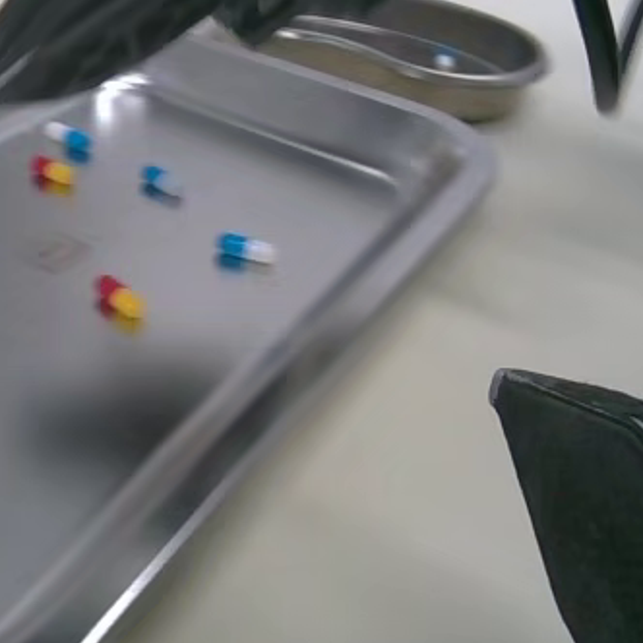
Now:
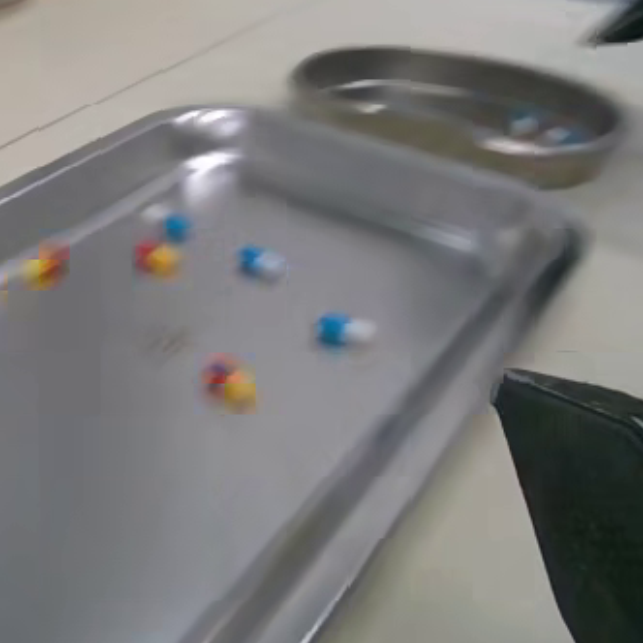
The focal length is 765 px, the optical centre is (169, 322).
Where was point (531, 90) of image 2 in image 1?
[452, 28]
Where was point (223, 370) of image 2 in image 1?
[112, 287]
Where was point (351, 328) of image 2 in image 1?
[253, 247]
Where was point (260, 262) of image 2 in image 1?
[164, 181]
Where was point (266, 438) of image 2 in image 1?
[154, 352]
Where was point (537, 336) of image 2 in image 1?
[441, 260]
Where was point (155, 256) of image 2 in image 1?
[52, 173]
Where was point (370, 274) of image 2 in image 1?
[278, 196]
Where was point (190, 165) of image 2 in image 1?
[96, 85]
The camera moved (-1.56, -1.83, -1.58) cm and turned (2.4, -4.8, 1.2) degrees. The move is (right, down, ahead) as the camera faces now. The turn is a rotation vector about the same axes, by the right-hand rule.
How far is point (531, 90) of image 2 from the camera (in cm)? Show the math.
Match in image 1: (452, 28)
Lens distortion: small
With the camera's turn undone = (452, 28) rotated by (-2.4, 4.8, -1.2) degrees = (516, 48)
Parallax in y = 48 − 90 = -42 px
Pixels from centre = 48 − 322 = -274 px
Depth = (focal length × move down − pixels from centre × move ahead) ÷ parallax = (765 × (-1.83) − (-274) × (-1.58)) ÷ (-42) = (-1399.95 − 432.92) ÷ (-42) = -1832.87 ÷ (-42) = 43.6 cm
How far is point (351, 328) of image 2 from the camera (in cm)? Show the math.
Match in image 1: (253, 247)
Lens distortion: small
With the camera's turn undone = (253, 247) rotated by (-2.4, 4.8, -1.2) degrees = (317, 276)
Parallax in y = 276 − 328 = -52 px
Pixels from centre = 276 − 322 = -46 px
Depth = (focal length × move down − pixels from centre × move ahead) ÷ parallax = (765 × (-1.83) − (-46) × (-1.58)) ÷ (-52) = (-1399.95 − 72.68) ÷ (-52) = -1472.63 ÷ (-52) = 28.3 cm
